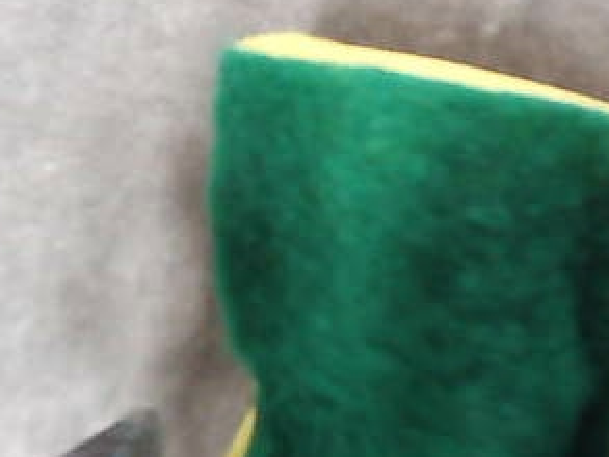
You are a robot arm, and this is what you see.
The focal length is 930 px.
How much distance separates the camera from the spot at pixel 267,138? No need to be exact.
0.11 m.
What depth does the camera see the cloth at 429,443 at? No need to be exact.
0.11 m.
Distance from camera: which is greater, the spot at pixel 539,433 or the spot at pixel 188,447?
The spot at pixel 188,447.
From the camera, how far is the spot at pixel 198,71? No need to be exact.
0.15 m.
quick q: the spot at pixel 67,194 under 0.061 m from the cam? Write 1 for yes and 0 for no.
0
